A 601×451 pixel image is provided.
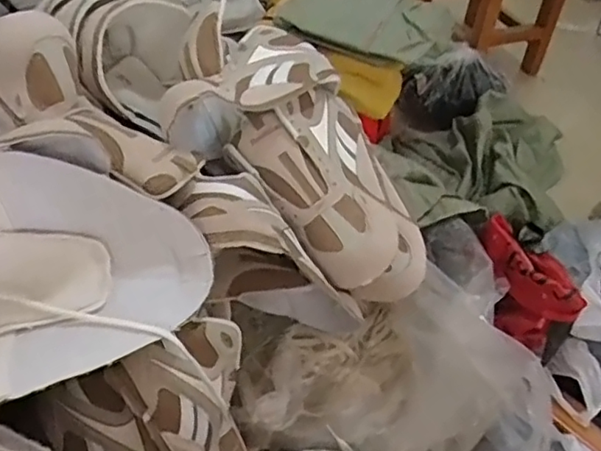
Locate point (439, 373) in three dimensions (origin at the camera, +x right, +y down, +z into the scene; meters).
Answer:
(0.145, 0.155, 0.610)

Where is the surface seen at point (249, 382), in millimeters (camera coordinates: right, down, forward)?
(-59, 180, 668)

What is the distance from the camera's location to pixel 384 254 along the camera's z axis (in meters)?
0.593

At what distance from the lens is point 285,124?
62.5 centimetres

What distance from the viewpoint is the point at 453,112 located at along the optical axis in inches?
48.31

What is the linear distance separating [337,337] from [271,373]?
8.9 centimetres

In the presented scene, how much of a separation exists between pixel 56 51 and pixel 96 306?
0.254 metres

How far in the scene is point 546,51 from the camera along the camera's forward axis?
4.567 ft

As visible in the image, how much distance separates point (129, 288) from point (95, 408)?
0.359 ft

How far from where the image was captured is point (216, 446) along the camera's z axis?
1.874 ft

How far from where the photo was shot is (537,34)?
4.419ft

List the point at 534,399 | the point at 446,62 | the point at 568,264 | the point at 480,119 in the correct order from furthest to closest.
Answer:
the point at 446,62 > the point at 480,119 > the point at 568,264 > the point at 534,399

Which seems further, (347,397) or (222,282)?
(347,397)

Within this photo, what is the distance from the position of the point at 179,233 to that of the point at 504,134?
2.636 ft

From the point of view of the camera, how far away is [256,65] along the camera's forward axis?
2.067 feet

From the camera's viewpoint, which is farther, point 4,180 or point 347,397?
point 347,397

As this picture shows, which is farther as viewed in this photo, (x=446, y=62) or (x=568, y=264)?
(x=446, y=62)

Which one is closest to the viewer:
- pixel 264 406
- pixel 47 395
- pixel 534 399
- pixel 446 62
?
pixel 47 395

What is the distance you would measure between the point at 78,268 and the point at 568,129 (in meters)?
1.235

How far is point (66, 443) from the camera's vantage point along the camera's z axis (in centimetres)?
50.4

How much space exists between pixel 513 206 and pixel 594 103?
59.5cm

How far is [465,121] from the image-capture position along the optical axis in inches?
43.05

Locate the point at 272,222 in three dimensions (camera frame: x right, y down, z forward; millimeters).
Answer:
(-26, -3, 553)
